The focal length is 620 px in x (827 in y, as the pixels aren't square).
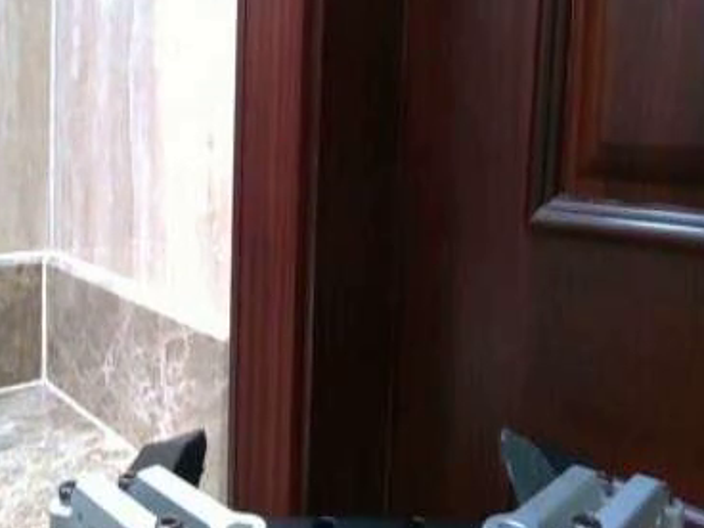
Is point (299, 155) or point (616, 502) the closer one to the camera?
point (616, 502)

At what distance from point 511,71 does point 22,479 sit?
1.658ft

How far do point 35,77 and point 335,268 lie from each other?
0.486 meters

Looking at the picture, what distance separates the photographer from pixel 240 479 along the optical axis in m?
0.511

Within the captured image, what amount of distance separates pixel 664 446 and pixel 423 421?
186mm

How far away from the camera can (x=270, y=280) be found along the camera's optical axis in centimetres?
48.5

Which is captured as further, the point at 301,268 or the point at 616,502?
the point at 301,268

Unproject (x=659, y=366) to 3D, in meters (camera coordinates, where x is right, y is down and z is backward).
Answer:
(0.199, 0.049, -0.415)

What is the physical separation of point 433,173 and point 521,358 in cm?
13.1

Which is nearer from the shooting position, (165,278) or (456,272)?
(456,272)

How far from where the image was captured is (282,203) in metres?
0.476

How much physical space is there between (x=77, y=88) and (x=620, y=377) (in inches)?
24.34

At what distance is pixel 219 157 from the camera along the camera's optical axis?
21.56 inches

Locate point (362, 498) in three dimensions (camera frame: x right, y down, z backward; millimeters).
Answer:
(8, 151, -542)

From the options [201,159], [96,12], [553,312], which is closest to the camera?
[553,312]

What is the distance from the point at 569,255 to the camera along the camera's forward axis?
0.450m

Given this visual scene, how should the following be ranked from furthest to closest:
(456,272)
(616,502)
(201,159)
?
(201,159) → (456,272) → (616,502)

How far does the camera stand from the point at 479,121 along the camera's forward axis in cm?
48.9

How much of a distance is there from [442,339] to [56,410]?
0.454 meters

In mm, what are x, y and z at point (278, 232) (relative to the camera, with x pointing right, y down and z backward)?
(-57, -19, -480)

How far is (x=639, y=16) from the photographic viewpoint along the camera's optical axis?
413mm

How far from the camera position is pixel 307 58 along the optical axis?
462 millimetres

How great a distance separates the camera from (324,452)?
50.7cm
